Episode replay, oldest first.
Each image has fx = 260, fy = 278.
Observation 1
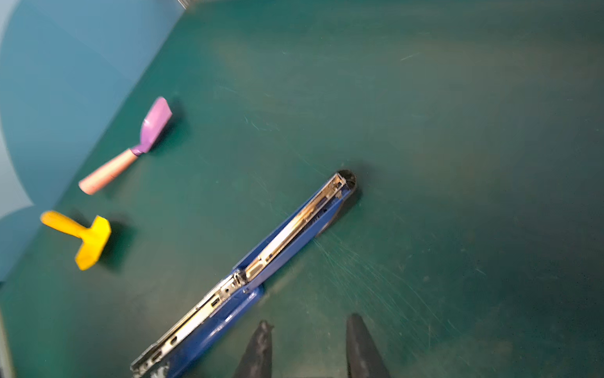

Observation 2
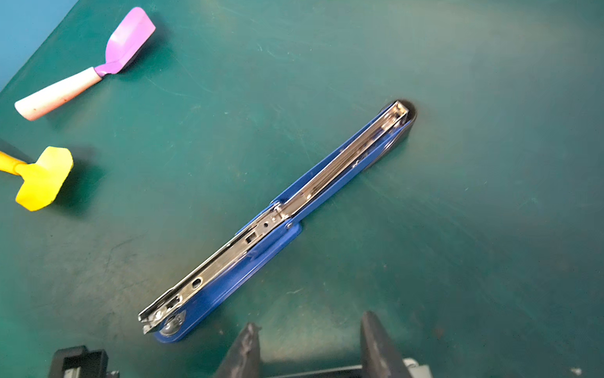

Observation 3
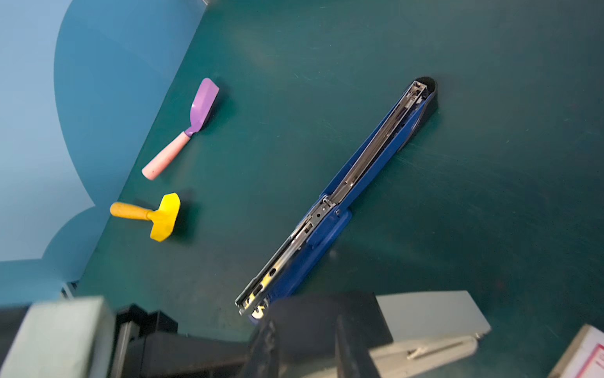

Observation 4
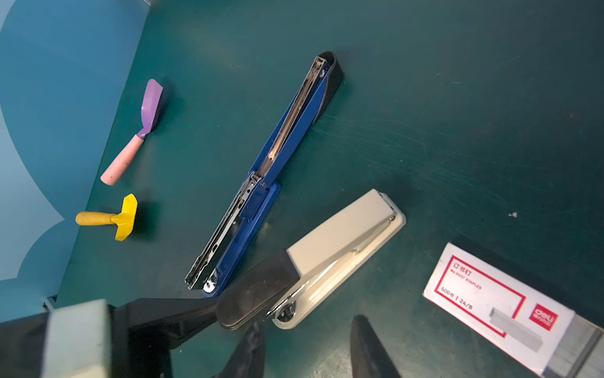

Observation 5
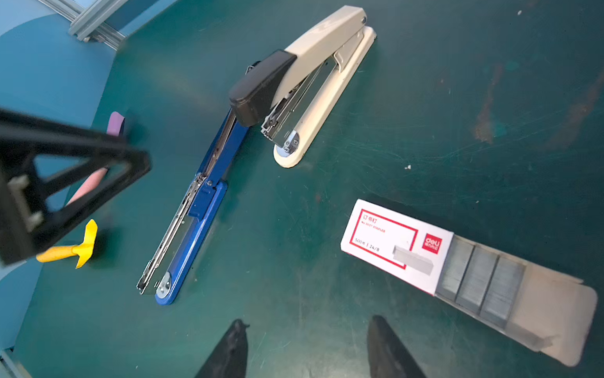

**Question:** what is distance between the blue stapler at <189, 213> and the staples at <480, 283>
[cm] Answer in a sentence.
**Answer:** I'd say 27.2 cm.

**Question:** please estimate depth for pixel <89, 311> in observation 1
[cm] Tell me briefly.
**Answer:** 37.4 cm or so.

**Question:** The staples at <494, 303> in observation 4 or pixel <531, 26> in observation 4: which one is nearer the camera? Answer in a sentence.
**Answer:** Pretty sure it's the staples at <494, 303> in observation 4.

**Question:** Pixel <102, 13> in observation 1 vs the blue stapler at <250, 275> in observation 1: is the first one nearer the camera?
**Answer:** No

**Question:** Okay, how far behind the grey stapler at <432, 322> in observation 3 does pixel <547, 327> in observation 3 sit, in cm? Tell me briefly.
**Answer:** 2.4 cm, approximately.

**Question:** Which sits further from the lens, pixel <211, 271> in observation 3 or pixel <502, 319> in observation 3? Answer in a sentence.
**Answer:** Pixel <211, 271> in observation 3 is farther.

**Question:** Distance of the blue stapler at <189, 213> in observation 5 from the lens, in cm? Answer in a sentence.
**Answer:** Its depth is about 29.7 cm.

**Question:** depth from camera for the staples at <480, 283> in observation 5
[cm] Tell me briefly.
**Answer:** 15.9 cm, roughly.

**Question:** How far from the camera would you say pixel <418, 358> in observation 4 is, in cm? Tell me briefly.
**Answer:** Estimated at 19.1 cm.

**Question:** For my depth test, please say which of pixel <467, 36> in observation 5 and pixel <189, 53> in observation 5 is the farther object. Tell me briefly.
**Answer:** Pixel <189, 53> in observation 5.

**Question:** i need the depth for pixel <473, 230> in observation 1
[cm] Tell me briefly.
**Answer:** Approximately 20.6 cm.

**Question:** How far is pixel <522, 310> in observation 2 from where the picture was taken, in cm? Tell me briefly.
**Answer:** Close to 18.7 cm.

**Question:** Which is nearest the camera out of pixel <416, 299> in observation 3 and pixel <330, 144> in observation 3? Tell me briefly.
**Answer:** Pixel <416, 299> in observation 3, by the look of it.

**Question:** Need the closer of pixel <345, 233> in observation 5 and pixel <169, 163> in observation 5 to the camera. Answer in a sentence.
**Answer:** Pixel <345, 233> in observation 5 is nearer.

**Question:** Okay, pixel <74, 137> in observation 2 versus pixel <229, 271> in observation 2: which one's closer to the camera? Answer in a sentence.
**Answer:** It's pixel <229, 271> in observation 2.

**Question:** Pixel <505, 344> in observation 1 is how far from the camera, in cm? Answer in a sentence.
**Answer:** The depth is 17.6 cm.

